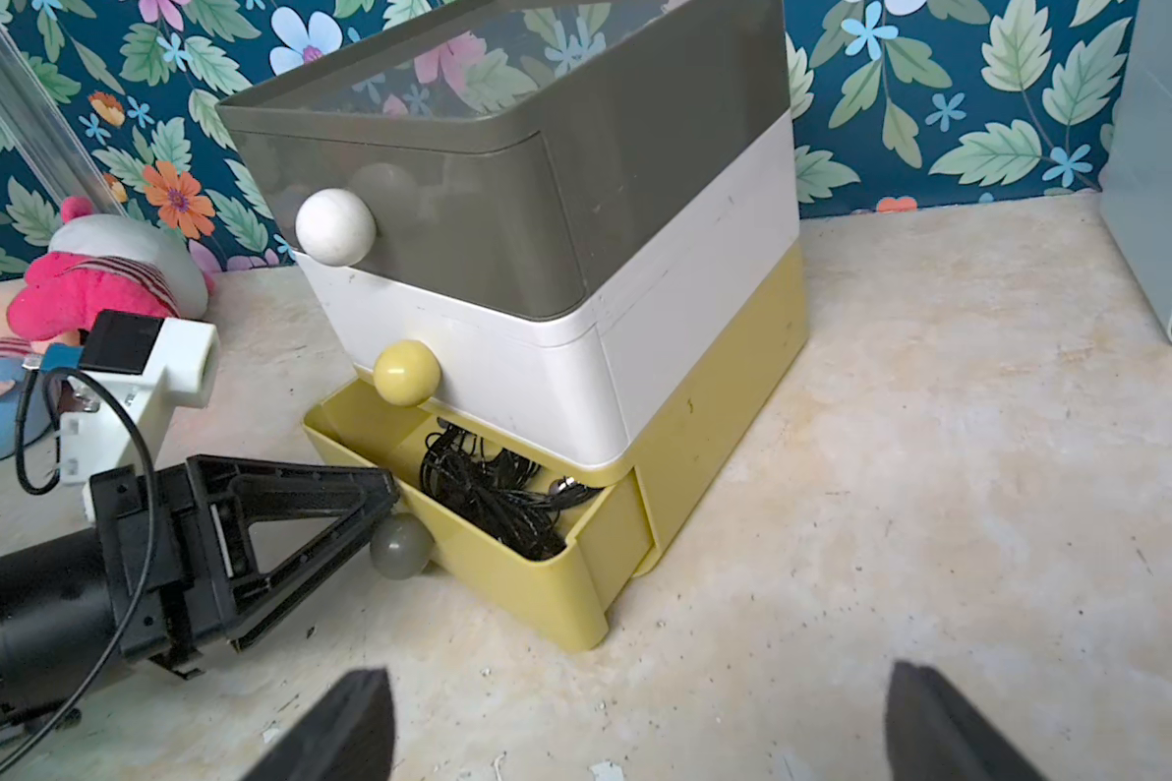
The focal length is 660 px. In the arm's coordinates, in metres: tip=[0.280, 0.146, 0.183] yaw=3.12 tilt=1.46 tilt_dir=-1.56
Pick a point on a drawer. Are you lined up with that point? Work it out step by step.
Drawer: pixel (566, 212)
Where the gripper would land if lowered straight down: below the picture
Offset right in the picture ≈ -0.018 m
Offset up in the picture ≈ 0.152 m
Picture right, in the arm's axes = (cos(yaw), sin(yaw)) = (cos(3.12), sin(3.12)) = (-1.000, 0.022)
Picture up, in the arm's axes = (-sin(yaw), cos(yaw)) = (-0.022, -1.000)
Move = offset right * picture right + offset up * picture up = -0.018 * (-1.000, 0.022) + 0.152 * (-0.022, -1.000) = (0.015, -0.152) m
Goal = tip + move = (0.280, 0.146) + (0.015, -0.152) = (0.295, -0.006) m
Distance to move = sqrt(0.015^2 + (-0.152)^2) = 0.153 m
Lined up (within 0.02 m)? 0.153 >= 0.02, so no
